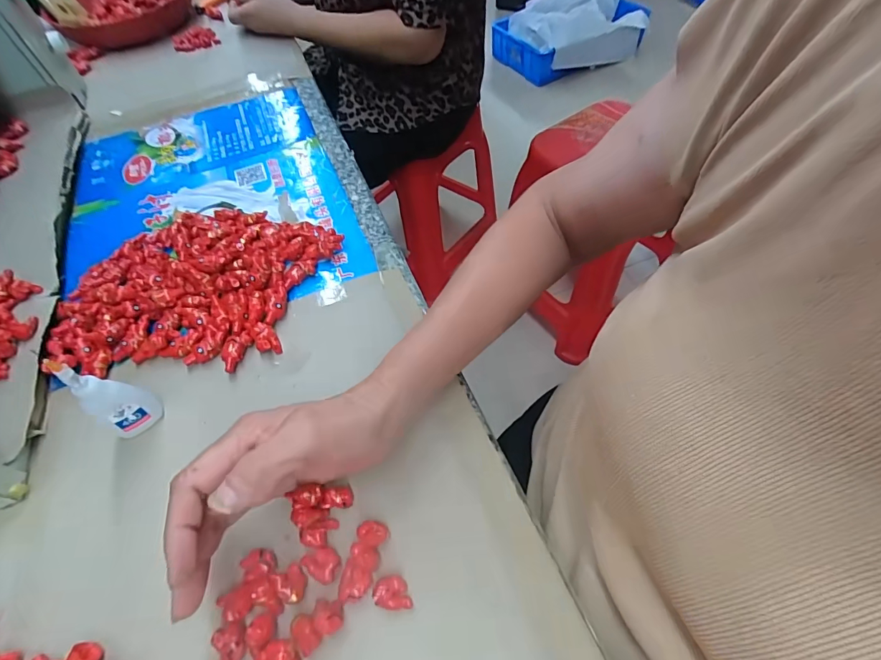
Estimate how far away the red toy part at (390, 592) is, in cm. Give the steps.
Edges: (371, 596), (410, 597)
Physical span ≈ 2.4 cm
Apparent span = sqrt((410 - 371)^2 + (597 - 596)^2) = 39 px
Focal length ≈ 430 px
Distance = focal length * physical span / apparent span = 430 * 2.4 / 39 = 26.5 cm
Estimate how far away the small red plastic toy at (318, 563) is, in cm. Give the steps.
Edges: (309, 549), (333, 581)
Physical span ≈ 2.5 cm
Apparent span = sqrt((333 - 309)^2 + (581 - 549)^2) = 40 px
Distance = focal length * physical span / apparent span = 430 * 2.5 / 40 = 26.9 cm
